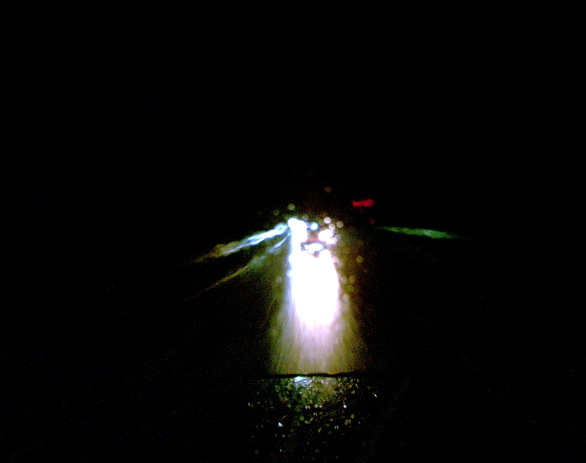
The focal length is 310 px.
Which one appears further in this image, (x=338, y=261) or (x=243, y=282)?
(x=338, y=261)

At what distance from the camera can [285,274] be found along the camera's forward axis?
31.4ft

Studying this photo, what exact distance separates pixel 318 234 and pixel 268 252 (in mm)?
3663

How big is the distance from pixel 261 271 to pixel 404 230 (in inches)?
549

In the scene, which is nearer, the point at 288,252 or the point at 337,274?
the point at 337,274

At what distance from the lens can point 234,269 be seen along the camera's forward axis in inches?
427

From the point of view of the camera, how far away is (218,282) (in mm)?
8534

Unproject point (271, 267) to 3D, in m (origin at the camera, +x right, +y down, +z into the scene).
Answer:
(-0.78, 1.28, 11.15)

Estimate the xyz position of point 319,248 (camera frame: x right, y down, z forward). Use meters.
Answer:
(1.51, 0.97, 17.70)

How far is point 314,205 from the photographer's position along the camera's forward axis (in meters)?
17.6

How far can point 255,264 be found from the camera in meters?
11.7

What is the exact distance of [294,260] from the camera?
502 inches

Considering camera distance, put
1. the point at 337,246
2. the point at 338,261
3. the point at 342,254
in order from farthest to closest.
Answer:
the point at 337,246 → the point at 342,254 → the point at 338,261

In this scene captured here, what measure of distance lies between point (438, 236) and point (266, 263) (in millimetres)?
9240

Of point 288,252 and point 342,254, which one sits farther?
point 288,252

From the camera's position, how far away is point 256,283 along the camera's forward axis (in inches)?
328

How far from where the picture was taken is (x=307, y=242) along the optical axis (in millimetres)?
16706

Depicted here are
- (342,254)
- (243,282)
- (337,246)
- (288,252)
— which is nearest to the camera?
(243,282)

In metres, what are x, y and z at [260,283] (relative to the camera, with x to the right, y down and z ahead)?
(-0.88, 1.40, 8.40)

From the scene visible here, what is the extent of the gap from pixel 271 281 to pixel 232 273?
2.02m

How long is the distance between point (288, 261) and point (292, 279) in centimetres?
366

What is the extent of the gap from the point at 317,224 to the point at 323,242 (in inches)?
42.1

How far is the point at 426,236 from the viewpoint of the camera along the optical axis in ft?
55.0
